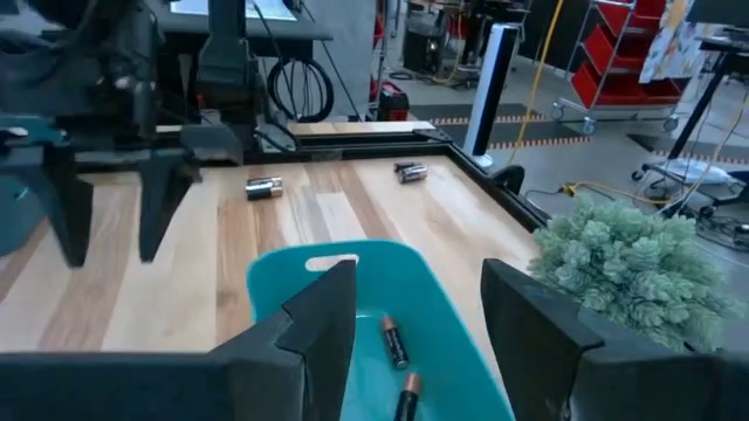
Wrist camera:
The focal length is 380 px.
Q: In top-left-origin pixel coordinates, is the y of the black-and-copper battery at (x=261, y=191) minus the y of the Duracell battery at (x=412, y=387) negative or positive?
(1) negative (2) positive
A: (1)
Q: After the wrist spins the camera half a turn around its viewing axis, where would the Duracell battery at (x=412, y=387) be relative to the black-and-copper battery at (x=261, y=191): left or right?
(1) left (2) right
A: (1)
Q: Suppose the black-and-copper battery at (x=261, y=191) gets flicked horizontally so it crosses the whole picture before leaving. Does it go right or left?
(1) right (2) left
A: (1)
